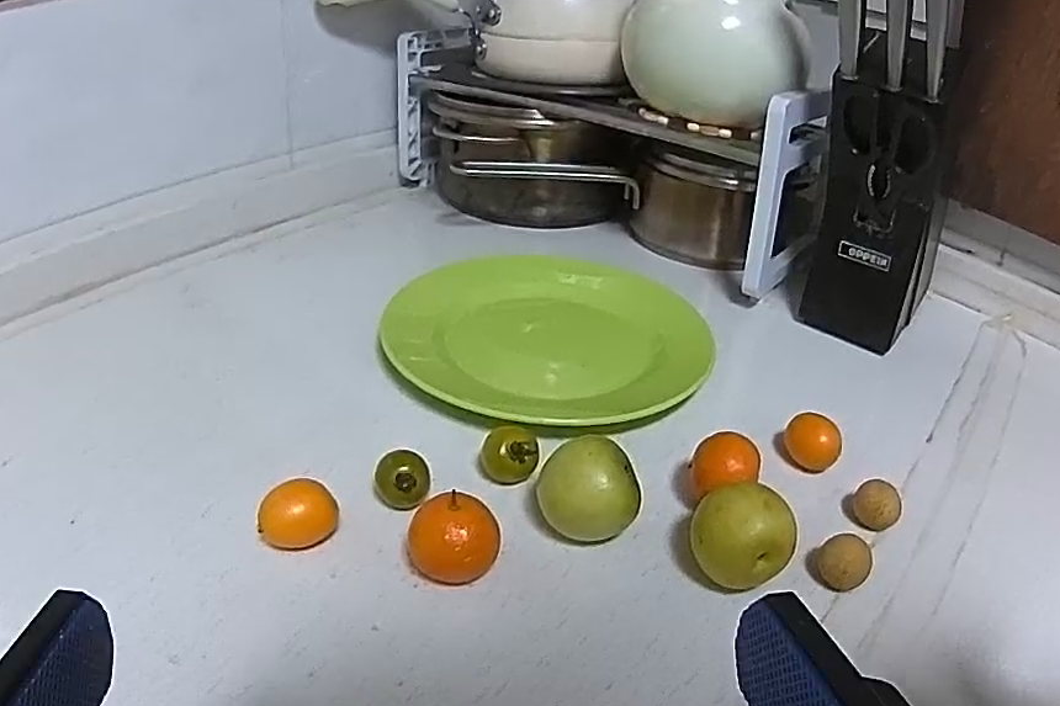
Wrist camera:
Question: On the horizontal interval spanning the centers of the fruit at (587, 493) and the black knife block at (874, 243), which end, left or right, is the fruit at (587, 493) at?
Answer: Left

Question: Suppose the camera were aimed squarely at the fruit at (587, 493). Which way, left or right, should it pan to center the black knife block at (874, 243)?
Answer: Right

